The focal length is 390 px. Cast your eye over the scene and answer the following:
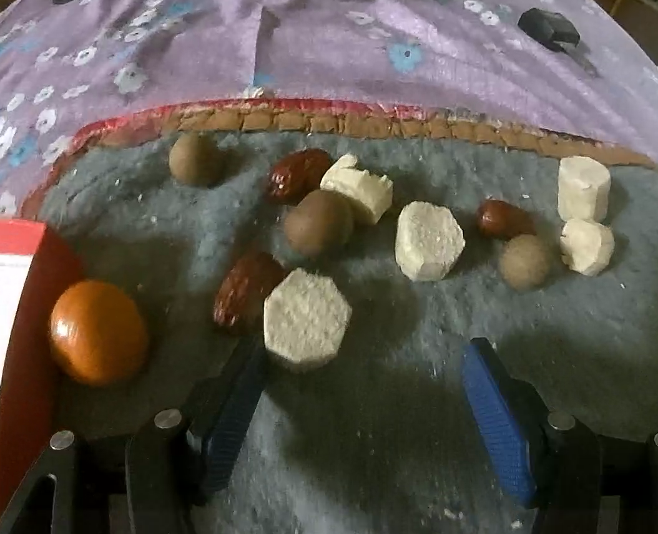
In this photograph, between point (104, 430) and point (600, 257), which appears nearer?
point (104, 430)

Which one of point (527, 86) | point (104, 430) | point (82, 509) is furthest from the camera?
point (527, 86)

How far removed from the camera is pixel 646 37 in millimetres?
884

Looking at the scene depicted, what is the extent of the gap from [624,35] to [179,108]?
550mm

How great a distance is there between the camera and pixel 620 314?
14.2 centimetres

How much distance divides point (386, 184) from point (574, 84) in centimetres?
23.2

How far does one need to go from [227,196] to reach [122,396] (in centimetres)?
8.5

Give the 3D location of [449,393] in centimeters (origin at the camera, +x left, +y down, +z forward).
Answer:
(-4.1, 4.4, 12.3)

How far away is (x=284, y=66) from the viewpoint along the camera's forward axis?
0.20 meters

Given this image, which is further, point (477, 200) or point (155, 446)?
point (477, 200)

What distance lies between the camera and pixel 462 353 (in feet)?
0.43

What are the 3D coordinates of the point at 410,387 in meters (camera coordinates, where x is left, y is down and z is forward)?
(-0.027, 0.041, 0.124)

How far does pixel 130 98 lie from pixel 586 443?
24.9 centimetres

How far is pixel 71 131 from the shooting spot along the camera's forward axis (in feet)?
0.57

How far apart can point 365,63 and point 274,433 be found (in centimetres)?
20.2

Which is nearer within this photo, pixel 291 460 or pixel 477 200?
pixel 291 460

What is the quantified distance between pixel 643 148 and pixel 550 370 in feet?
0.72

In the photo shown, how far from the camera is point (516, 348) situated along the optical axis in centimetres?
13.3

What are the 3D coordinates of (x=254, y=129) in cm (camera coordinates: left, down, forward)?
(3.5, -6.2, 16.4)

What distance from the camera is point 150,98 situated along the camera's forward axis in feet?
0.61

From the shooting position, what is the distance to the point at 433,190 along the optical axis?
0.16m

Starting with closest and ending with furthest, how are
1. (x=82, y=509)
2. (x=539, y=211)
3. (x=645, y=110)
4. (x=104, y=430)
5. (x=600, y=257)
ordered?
1. (x=82, y=509)
2. (x=104, y=430)
3. (x=600, y=257)
4. (x=539, y=211)
5. (x=645, y=110)

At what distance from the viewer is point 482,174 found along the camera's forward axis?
0.17 m
